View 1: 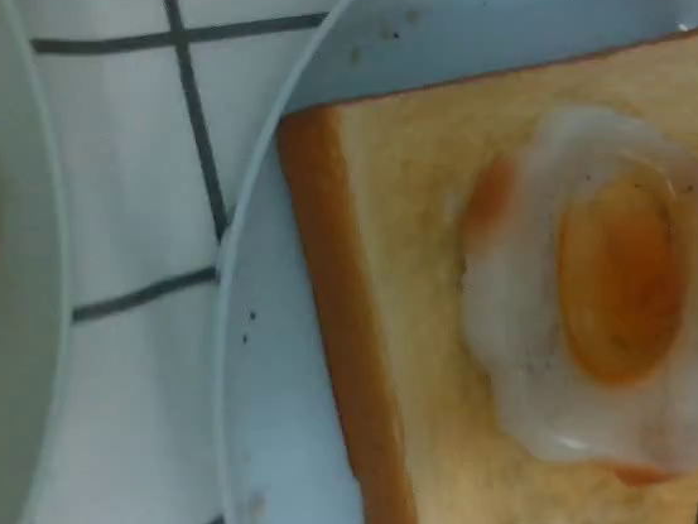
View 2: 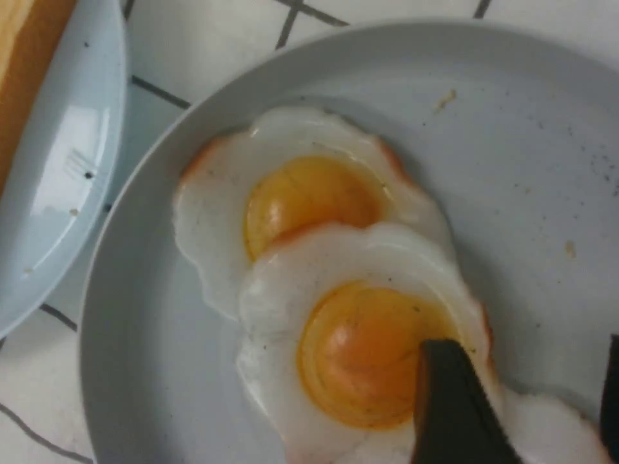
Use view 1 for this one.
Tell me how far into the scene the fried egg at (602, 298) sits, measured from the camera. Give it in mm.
From the lens, the fried egg at (602, 298) is about 220mm away.

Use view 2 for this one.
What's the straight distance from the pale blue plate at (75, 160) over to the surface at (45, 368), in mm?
The pale blue plate at (75, 160) and the surface at (45, 368) sit about 70mm from each other.

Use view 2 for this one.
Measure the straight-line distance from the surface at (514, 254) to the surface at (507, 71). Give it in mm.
A string stretched from the surface at (514, 254) to the surface at (507, 71) would measure 50mm.

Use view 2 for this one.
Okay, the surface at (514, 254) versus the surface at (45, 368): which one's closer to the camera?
Between the surface at (514, 254) and the surface at (45, 368), the one closer to the camera is the surface at (514, 254).

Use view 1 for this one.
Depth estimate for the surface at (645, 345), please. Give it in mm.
From where the picture was taken, the surface at (645, 345) is about 225mm away.

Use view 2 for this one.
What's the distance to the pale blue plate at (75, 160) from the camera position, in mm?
The distance between the lens and the pale blue plate at (75, 160) is 186mm.

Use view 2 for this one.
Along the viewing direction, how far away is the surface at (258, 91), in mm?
The depth of the surface at (258, 91) is 166mm.

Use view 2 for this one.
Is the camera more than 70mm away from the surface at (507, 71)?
Yep.

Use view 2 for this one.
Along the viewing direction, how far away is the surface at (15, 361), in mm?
The distance between the camera and the surface at (15, 361) comes out to 197mm.

